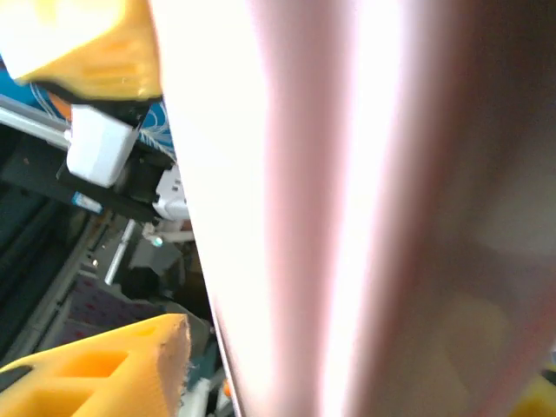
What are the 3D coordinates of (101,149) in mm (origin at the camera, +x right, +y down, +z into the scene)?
(-170, -57, 329)

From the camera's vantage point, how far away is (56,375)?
0.06 m

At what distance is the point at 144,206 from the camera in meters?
0.45

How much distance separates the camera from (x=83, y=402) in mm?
60

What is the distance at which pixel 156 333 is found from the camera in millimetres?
78

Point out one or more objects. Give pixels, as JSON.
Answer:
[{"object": "pink case", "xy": [347, 217]}]

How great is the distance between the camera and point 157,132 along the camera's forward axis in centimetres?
54.5

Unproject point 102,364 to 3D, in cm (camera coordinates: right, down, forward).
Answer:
(-3.7, 3.3, 7.1)

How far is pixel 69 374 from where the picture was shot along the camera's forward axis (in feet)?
0.20

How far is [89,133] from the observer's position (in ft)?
1.01

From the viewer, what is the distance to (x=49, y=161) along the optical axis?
87.8cm

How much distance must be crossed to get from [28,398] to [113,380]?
0.01 metres
